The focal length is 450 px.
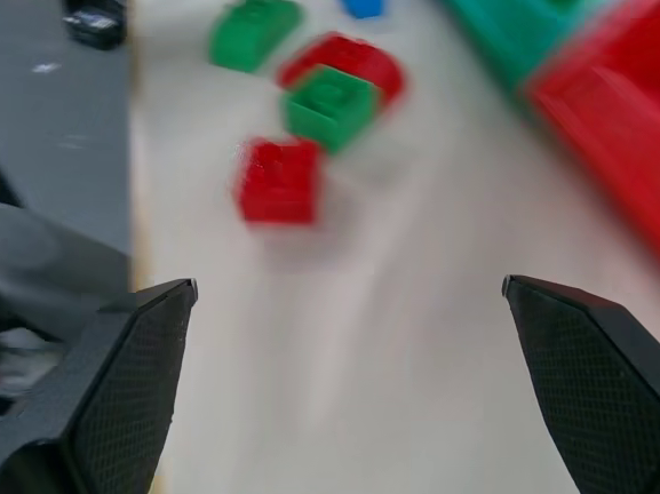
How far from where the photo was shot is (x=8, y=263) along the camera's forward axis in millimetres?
340

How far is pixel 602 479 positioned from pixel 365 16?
0.280 metres

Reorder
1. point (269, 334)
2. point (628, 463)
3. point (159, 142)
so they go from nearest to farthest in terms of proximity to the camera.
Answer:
point (628, 463) < point (269, 334) < point (159, 142)

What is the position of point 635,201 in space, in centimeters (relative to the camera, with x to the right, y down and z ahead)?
(10.4, -1.5, 15.2)

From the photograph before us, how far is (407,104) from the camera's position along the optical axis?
23.1 cm

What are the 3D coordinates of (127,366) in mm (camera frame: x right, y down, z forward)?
(-30, 18, 67)

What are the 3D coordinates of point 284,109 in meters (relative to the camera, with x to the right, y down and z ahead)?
(-0.021, -0.063, 0.209)

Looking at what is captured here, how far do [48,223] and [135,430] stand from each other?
39.6 cm

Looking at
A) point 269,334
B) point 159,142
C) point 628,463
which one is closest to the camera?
point 628,463

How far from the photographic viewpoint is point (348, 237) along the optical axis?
0.185 metres

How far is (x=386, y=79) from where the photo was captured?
0.746ft

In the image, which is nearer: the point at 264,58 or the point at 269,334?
the point at 269,334

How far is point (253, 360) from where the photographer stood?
0.156m

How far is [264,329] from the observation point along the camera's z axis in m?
0.163

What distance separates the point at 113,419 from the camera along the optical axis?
0.063 meters

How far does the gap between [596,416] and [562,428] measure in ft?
0.034

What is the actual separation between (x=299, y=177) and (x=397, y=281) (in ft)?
0.188

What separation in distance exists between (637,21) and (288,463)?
197mm

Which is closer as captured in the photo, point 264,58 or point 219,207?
point 219,207

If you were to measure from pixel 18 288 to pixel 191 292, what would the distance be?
32.0 cm

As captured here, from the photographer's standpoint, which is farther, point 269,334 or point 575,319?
point 269,334

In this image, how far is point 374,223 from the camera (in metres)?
0.188

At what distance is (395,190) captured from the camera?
19.8 centimetres
